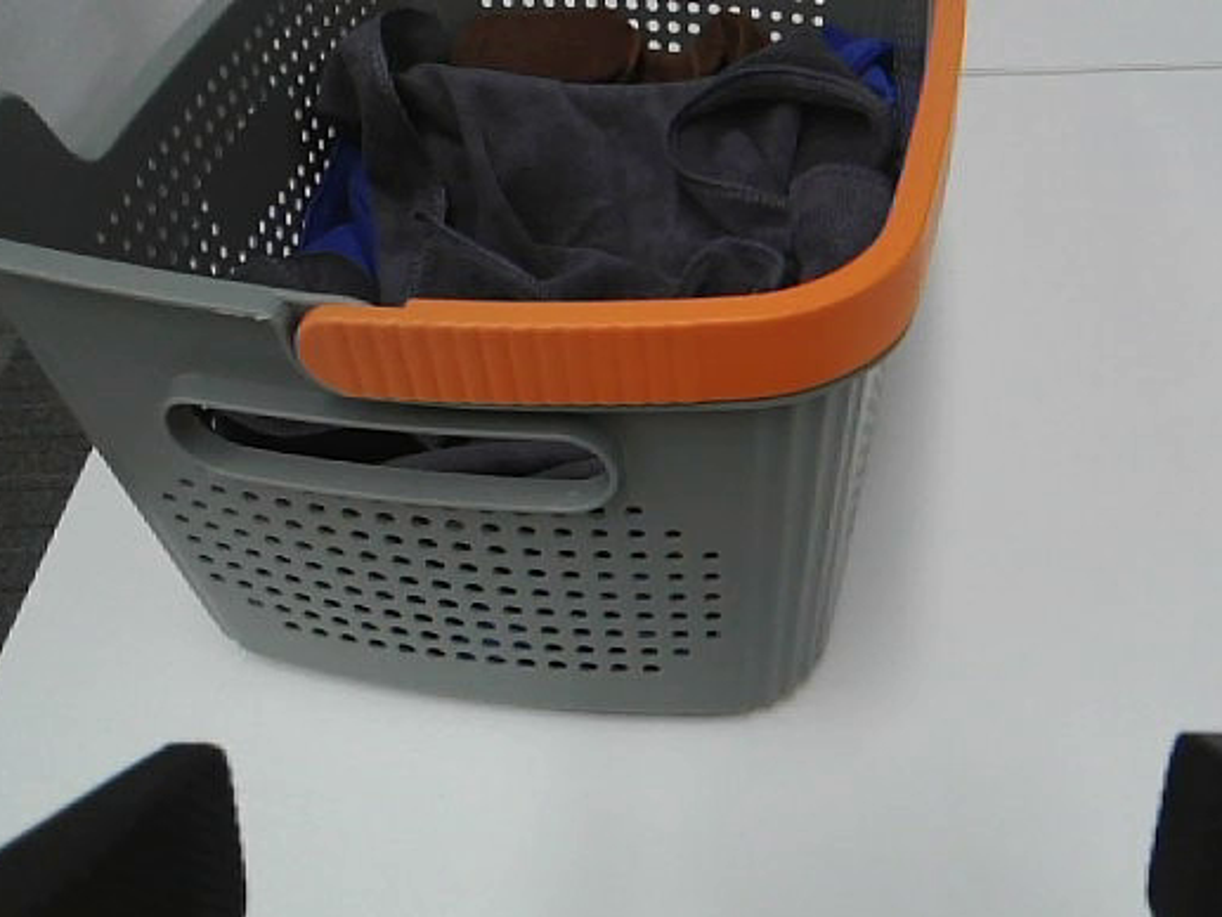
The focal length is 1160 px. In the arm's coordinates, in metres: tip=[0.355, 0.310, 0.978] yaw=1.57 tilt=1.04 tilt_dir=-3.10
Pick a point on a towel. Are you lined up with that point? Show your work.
Towel: pixel (585, 190)
Where the gripper would land if lowered straight down: below the picture
Gap right in the picture ~ -0.058 m
Gap up in the picture ~ 0.385 m
Picture right, in the arm's axes = (cos(yaw), sin(yaw)) = (cos(1.57), sin(1.57)) = (0.001, 1.000)
Picture up, in the arm's axes = (-sin(yaw), cos(yaw)) = (-1.000, 0.001)
Move = gap right * picture right + gap up * picture up = -0.058 * (0.001, 1.000) + 0.385 * (-1.000, 0.001) = (-0.385, -0.058) m
Target = tip + move = (0.355, 0.310) + (-0.385, -0.058) = (-0.030, 0.252) m
Distance to move = sqrt((-0.385)**2 + (-0.058)**2) = 0.389 m
Lined up (within 0.02 m)? 0.389 >= 0.02, so no
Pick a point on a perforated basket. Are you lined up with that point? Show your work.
Perforated basket: pixel (537, 592)
Where the gripper would land if lowered straight down: below the picture
Gap right in the picture ~ -0.054 m
Gap up in the picture ~ 0.150 m
Picture right, in the arm's axes = (cos(yaw), sin(yaw)) = (cos(1.57), sin(1.57)) = (0.001, 1.000)
Picture up, in the arm's axes = (-sin(yaw), cos(yaw)) = (-1.000, 0.001)
Move = gap right * picture right + gap up * picture up = -0.054 * (0.001, 1.000) + 0.150 * (-1.000, 0.001) = (-0.150, -0.054) m
Target = tip + move = (0.355, 0.310) + (-0.150, -0.054) = (0.205, 0.256) m
Distance to move = sqrt((-0.150)**2 + (-0.054)**2) = 0.159 m
Lined up (within 0.02 m)? 0.159 >= 0.02, so no
